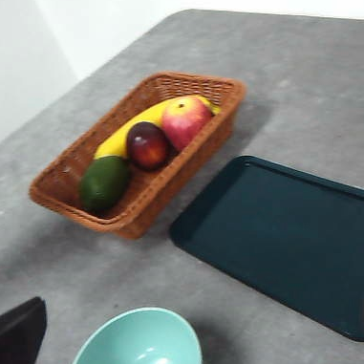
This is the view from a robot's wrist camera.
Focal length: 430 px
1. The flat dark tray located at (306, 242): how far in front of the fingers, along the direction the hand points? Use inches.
About 12.2 inches.
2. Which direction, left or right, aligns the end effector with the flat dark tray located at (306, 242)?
I'd say right.
